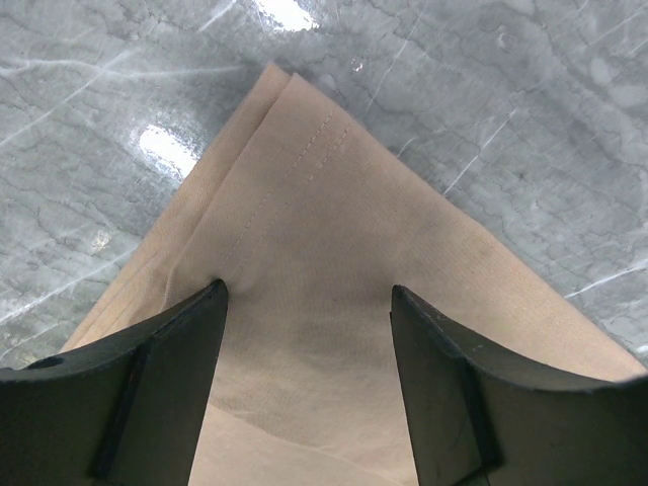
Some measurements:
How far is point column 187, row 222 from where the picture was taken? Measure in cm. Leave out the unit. 14.2
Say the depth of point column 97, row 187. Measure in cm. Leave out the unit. 13.6
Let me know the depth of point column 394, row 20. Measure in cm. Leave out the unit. 12.0
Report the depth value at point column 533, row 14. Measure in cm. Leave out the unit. 12.1
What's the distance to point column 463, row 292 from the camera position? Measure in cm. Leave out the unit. 15.8
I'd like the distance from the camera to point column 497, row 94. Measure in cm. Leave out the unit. 13.0
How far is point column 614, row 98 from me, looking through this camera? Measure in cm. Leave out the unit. 13.2
